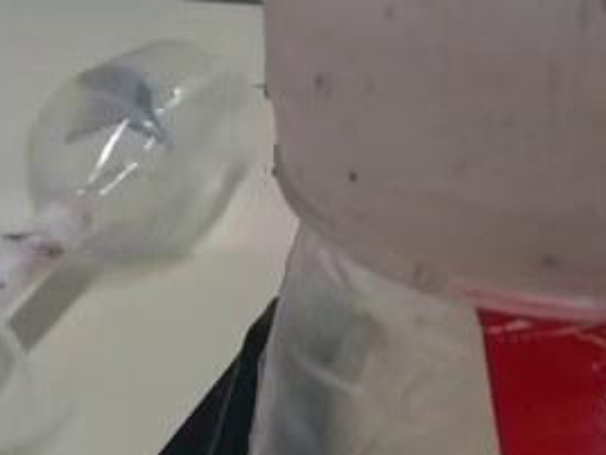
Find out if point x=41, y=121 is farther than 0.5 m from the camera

no

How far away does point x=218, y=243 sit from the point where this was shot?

Looks like 0.357 m.

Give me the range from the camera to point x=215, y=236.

The depth is 0.362 m.

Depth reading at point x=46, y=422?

Roughly 0.278 m from the viewpoint.

